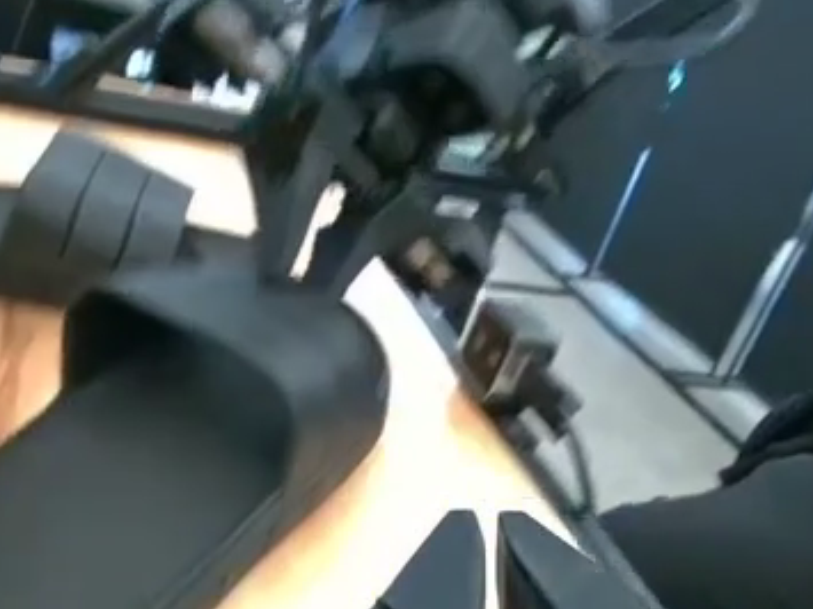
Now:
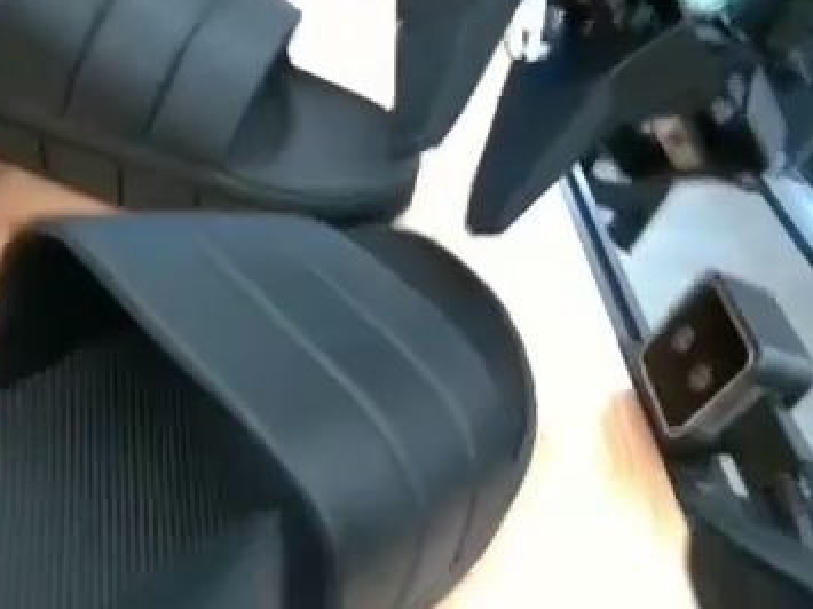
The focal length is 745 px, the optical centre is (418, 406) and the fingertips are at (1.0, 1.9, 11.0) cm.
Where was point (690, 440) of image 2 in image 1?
[496, 397]
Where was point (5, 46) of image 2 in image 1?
[20, 226]
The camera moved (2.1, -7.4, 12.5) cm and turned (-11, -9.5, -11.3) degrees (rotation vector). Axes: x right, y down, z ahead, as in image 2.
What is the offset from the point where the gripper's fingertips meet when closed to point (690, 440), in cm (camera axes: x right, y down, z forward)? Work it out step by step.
Match in image 1: (496, 397)
Lens distortion: small
Corrected for the turn = (496, 397) rotated by (11, 9.5, 11.3) degrees = (641, 279)
Disparity in y = 279 - 440 = -161 px
Pixels from centre = 279 - 406 = -127 px
Depth = (focal length × move down - pixels from centre × move ahead) / disparity = (745 × (-7.4) - (-127) × 12.5) / (-161) = (-5513 - (-1587.5)) / (-161) = -3925.5 / (-161) = 24.4 cm
Right of the camera = (x - centre x) × depth / focal length = (690 - 418) × 24.4 / 745 = 8.9 cm
Down from the camera = (y - centre y) × depth / focal length = (440 - 406) × 24.4 / 745 = 1.1 cm
Offset = (right, down, depth) - fingertips = (8.9, 1.1, 24.4) - (1.0, 1.9, 11.0) = (7.9, -0.8, 13.4) cm
Would the fingertips close on that exact spot? no
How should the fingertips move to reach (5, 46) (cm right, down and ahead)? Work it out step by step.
Match in image 1: (20, 226)
Lens distortion: small
Corrected for the turn = (20, 226) rotated by (11, 9.5, 11.3) degrees = (200, 19)
Disparity in x = 200 - 5 = 195 px
Pixels from centre = 200 - 418 = -218 px
Depth = (focal length × move right - pixels from centre × move ahead) / disparity = (745 × 2.1 - (-218) × 12.5) / 195 = (1564.5 - (-2725)) / 195 = 4289.5 / 195 = 22.0 cm
Right of the camera ≈ -12.4 cm
Down from the camera ≈ -10.7 cm
Offset = (right, down, depth) - fingertips = (-12.4, -10.7, 22.0) - (1.0, 1.9, 11.0) = (-13.4, -12.6, 11.0) cm
Would the fingertips close on that exact spot? no
